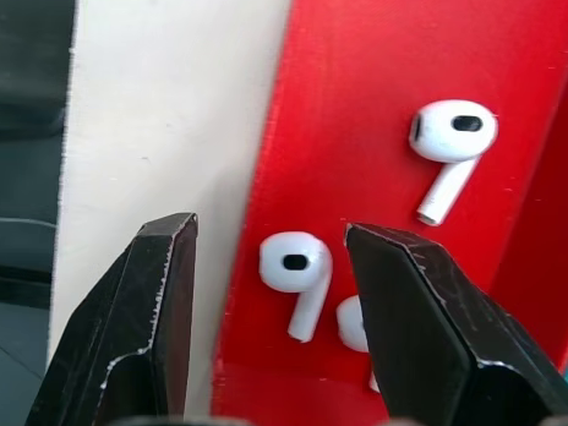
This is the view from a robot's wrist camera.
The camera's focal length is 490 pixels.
**So how far away from us is pixel (169, 167) in this picture?**
12.1 cm

**Depth of the red tray @ (367, 94) from the viewer?**
12.1 cm

**depth of the earbud @ (296, 273)**
11.9 cm

**I want to know how far pixel (113, 81) is from the camera.**
11.5 cm

